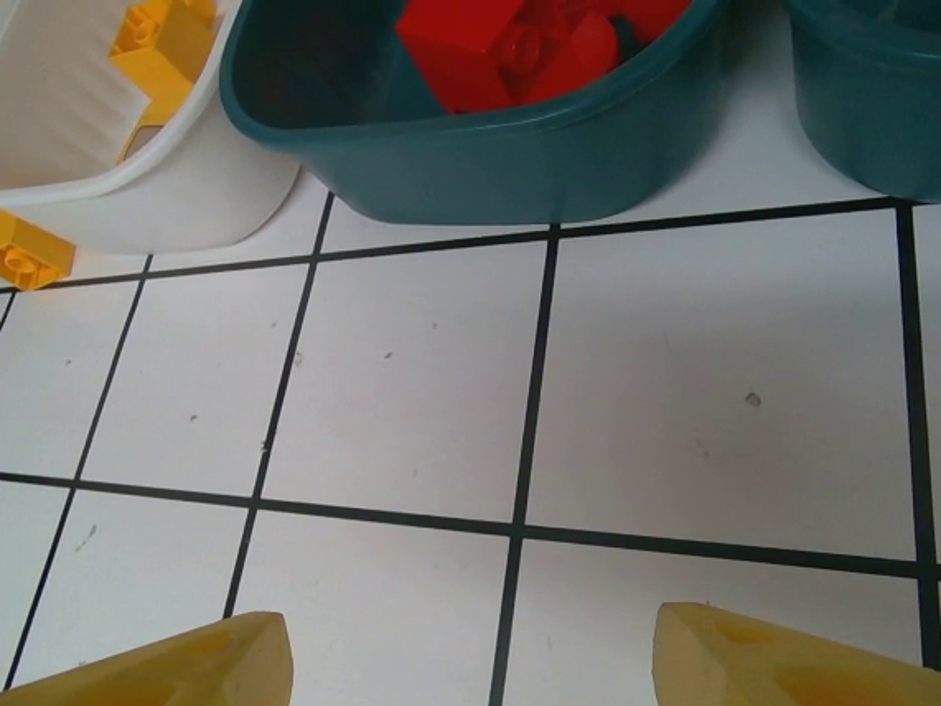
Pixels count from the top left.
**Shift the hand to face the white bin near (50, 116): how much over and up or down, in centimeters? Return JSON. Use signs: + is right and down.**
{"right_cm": -20.4, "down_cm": -5.7}

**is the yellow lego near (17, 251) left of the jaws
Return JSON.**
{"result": true}

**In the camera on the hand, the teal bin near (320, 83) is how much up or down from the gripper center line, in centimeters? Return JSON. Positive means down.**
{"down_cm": -7.1}

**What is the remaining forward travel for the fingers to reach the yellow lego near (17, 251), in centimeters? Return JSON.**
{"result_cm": 24.7}

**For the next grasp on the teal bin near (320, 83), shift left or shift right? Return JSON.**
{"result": "left"}

